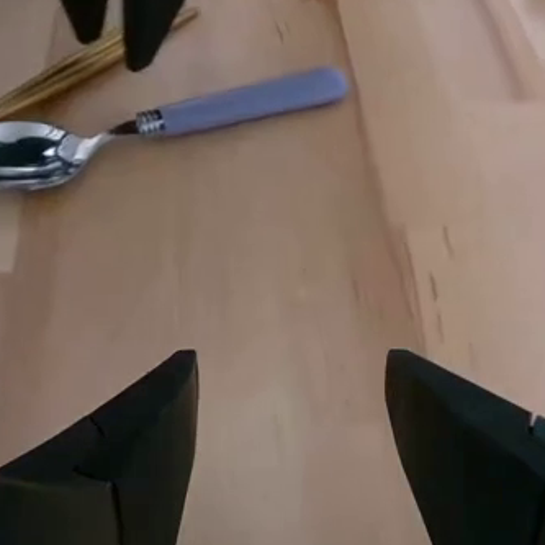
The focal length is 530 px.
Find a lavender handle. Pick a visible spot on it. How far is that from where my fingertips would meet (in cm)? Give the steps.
Where the fingertips would meet: pixel (301, 368), depth ≈ 10.9 cm
Lavender handle: pixel (310, 89), depth ≈ 22.7 cm
Ahead = object depth − fingertip depth = 22.7 − 10.9 = 11.8 cm
Right of the fingertips ≈ 1.5 cm
Down from the fingertips ≈ -10.0 cm
Straight-line distance = √(ahead² + right² + down²) = √(11.8² + 1.5² + (-10.0)²) = 15.5 cm
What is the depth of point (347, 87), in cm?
23.3
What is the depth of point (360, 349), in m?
0.18
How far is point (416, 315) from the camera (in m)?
0.18
